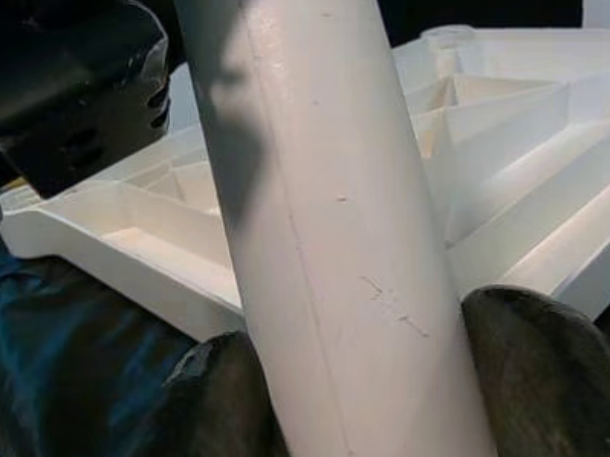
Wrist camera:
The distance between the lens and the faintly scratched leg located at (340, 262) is 8.6 cm.
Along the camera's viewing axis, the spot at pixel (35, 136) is 8.0 cm out.
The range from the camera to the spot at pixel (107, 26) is 8.2 cm.
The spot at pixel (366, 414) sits 8.1 cm from the camera.
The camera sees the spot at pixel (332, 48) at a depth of 9.2 cm.
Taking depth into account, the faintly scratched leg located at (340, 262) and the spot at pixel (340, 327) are 0.9 cm apart.
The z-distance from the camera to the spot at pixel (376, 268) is 8.6 cm.
